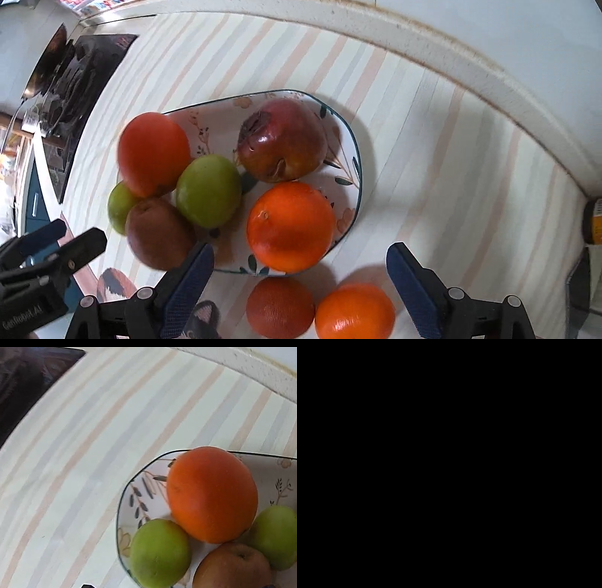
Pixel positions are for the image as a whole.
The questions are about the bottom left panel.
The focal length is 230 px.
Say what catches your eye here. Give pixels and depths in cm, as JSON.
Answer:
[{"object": "brown pear", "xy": [231, 581], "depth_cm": 13.5}, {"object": "floral plate", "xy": [139, 491], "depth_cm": 22.7}]

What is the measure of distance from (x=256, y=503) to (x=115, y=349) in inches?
13.64

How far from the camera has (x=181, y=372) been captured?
322 mm

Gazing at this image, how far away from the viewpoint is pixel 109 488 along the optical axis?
0.838ft

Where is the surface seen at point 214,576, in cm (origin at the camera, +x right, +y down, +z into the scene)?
(4.7, 7.7, 14.3)

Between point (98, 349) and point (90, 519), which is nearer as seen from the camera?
point (90, 519)

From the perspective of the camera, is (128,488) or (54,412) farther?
(54,412)

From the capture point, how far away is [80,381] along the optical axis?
0.340 m

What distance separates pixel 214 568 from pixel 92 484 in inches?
6.68

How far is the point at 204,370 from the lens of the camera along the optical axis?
32.1 cm

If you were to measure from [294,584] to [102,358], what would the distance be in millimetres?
428

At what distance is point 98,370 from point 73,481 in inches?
7.68

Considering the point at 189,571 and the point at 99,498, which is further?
the point at 99,498

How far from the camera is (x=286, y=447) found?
254mm

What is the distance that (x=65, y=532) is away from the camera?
240 mm

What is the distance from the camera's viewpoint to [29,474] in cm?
28.0

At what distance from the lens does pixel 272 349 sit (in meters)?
0.253

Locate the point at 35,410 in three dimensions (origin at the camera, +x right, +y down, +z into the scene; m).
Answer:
(-0.183, -0.102, 0.329)
